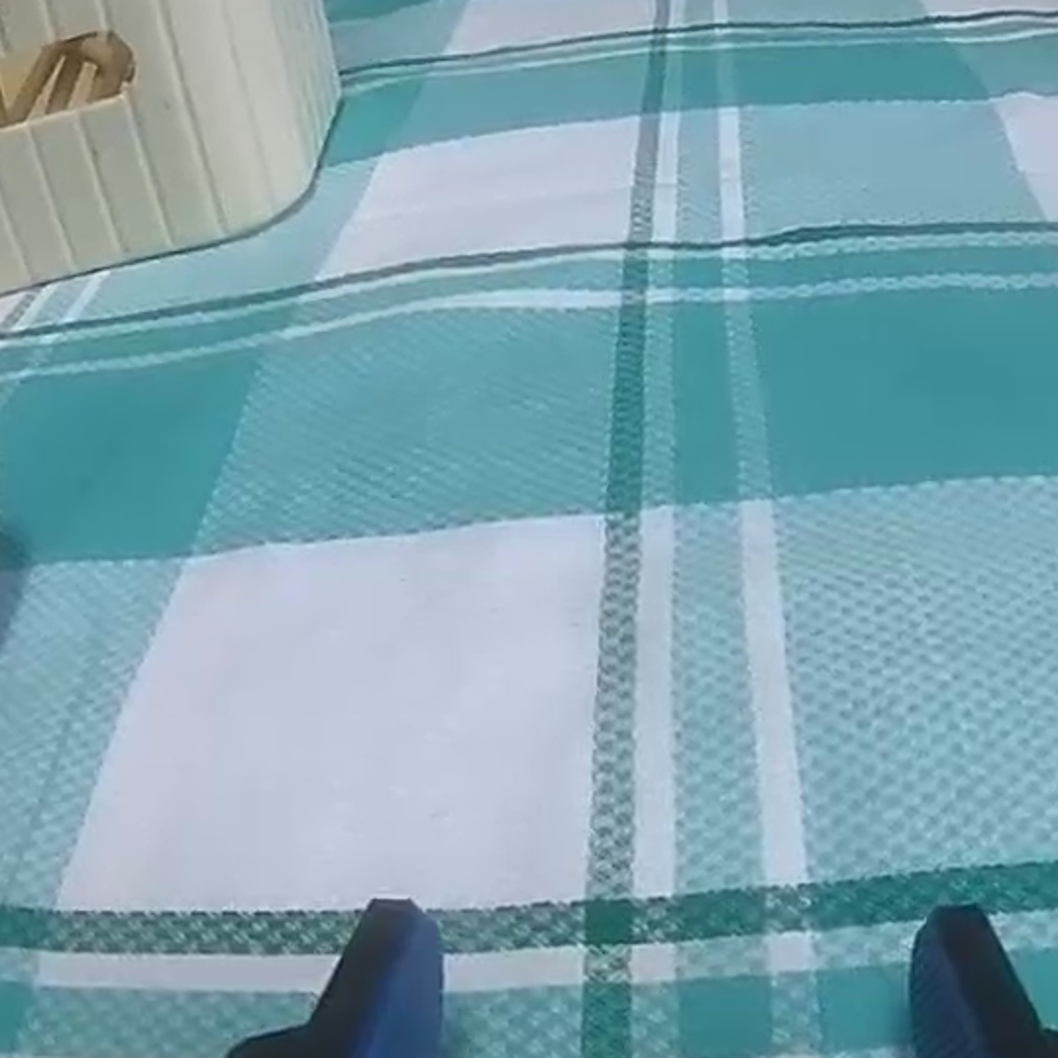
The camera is 129 mm above the work surface.
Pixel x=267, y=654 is 0 mm above the work surface.
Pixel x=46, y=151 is 38 mm above the work surface.
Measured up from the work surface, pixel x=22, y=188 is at 30 mm.
